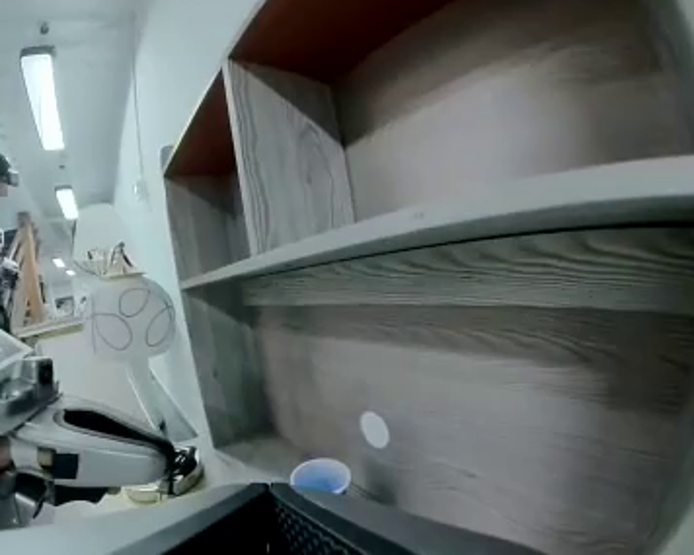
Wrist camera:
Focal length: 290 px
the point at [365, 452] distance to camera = 36 cm.
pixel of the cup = [320, 480]
